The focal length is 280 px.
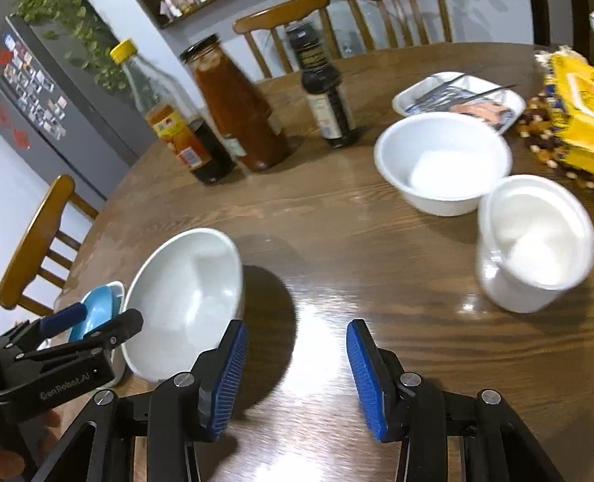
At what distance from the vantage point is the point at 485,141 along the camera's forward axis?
201 millimetres

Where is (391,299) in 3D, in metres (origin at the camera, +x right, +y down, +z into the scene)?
(0.073, 0.044, 0.204)

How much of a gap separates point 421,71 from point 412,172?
271 mm

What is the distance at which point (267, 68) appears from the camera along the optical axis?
1109 mm

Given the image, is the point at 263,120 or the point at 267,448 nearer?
the point at 267,448

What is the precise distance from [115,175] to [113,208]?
2.928 feet

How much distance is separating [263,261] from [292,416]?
0.488ft

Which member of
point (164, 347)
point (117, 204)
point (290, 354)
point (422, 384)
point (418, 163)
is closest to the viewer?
point (422, 384)

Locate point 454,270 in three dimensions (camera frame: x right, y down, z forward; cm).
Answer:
(12.4, 2.2, 19.5)

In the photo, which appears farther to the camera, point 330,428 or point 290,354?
point 290,354

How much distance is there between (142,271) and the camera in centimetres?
25.4

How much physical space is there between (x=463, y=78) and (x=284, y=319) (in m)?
0.392

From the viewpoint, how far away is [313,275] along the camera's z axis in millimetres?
245

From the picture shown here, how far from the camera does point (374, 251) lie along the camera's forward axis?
23.4cm

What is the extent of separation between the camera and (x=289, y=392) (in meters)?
0.192

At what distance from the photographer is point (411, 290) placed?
20.1 centimetres

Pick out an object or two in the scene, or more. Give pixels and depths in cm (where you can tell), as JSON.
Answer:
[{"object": "fridge", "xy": [36, 93]}, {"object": "small white bowl", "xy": [442, 165], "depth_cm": 24.7}, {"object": "taller white bowl", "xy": [533, 238], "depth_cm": 16.4}, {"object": "blue dish", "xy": [94, 301], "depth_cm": 33.5}, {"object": "large white bowl", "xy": [186, 297], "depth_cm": 27.2}]

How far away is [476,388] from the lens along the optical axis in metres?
0.141
